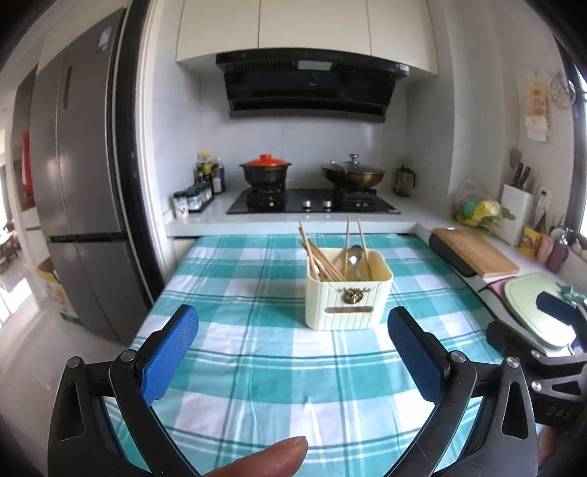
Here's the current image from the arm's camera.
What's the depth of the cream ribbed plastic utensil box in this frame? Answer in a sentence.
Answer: From where the picture was taken, the cream ribbed plastic utensil box is about 38.6 centimetres away.
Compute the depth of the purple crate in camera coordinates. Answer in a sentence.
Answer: I don't see the purple crate anywhere in the frame.
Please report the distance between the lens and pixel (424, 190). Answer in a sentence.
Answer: The camera sees pixel (424, 190) at a depth of 108.0 centimetres.
